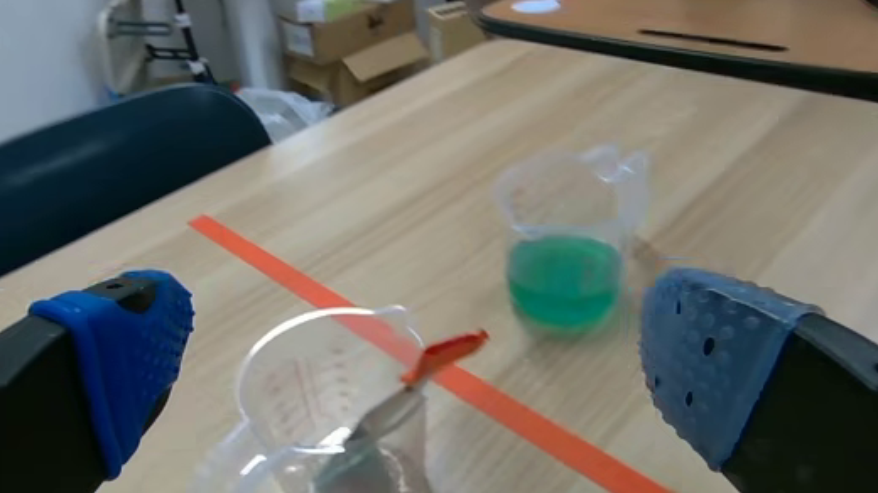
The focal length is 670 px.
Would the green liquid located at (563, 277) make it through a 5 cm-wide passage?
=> no
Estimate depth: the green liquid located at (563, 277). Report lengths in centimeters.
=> Roughly 42.1 cm from the viewpoint.
